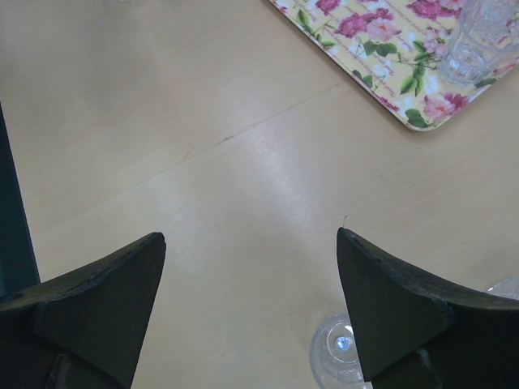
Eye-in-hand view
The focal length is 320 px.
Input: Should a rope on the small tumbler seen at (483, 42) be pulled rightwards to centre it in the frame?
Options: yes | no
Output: no
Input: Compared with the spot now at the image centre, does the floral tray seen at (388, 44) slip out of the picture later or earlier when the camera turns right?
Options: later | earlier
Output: later
